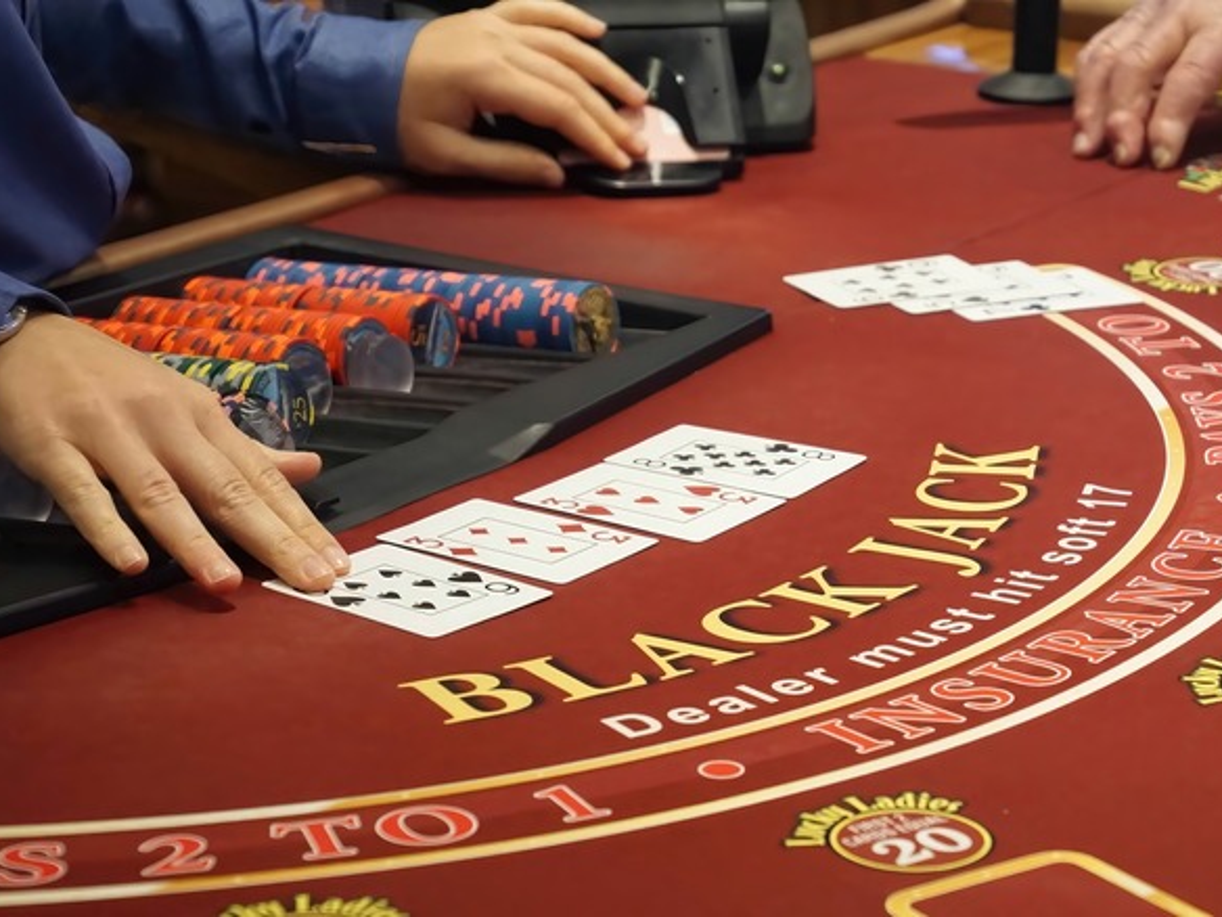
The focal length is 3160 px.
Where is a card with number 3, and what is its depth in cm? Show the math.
Pixel: (519, 541)
Edges: (383, 532), (653, 543)
Span in pixels = √((653 - 383)² + (543 - 532)²) = 270 px
Physical span ≈ 8.7 cm
Depth = focal length · physical span / span in pixels = 3160 · 8.7 / 270 = 101.8 cm
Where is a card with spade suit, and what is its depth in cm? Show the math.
Pixel: (419, 591)
Edges: (266, 583), (549, 595)
Span in pixels = √((549 - 266)² + (595 - 583)²) = 283 px
Physical span ≈ 8.7 cm
Depth = focal length · physical span / span in pixels = 3160 · 8.7 / 283 = 97.1 cm
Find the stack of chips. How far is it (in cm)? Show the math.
Pixel: (482, 300)
Edges: (256, 262), (620, 325)
Span in pixels = √((620 - 256)² + (325 - 262)²) = 369 px
Physical span ≈ 14.0 cm
Depth = focal length · physical span / span in pixels = 3160 · 14.0 / 369 = 119.9 cm
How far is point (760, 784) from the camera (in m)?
0.857
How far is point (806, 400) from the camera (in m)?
1.138
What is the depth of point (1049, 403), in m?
1.127
